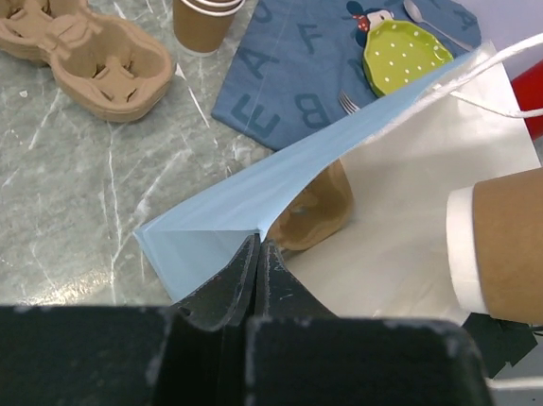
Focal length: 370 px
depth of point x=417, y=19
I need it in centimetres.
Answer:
66.6 cm
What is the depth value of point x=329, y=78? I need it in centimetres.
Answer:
55.1 cm
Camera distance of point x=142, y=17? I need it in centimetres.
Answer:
48.7 cm
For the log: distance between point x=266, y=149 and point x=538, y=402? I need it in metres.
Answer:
0.509 m
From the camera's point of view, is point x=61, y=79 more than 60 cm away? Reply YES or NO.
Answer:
NO
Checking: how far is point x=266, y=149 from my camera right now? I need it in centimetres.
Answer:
48.6 cm
